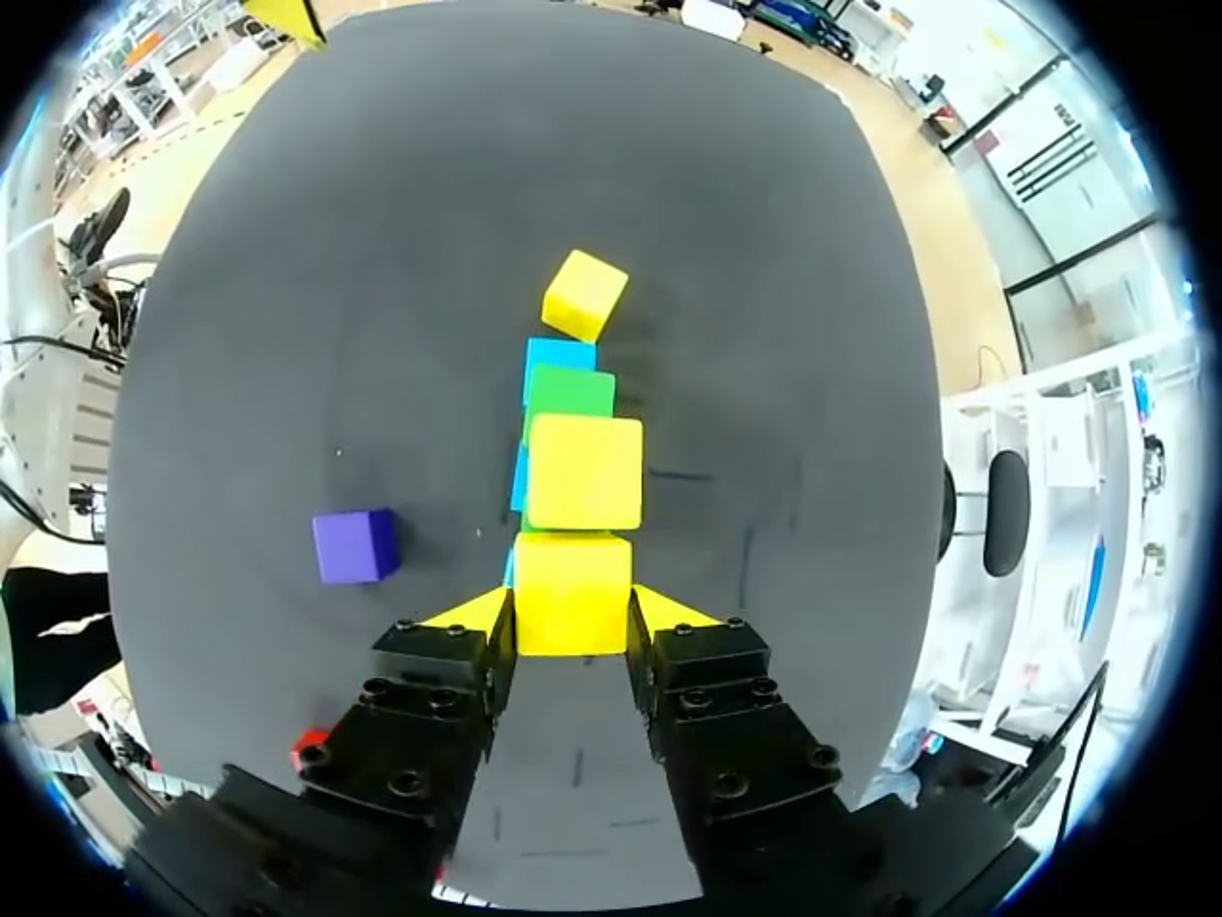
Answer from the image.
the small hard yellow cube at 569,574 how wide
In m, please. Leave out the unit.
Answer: 0.030
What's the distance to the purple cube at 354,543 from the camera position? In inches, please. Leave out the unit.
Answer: 5.8
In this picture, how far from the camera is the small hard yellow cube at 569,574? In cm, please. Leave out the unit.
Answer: 10.1
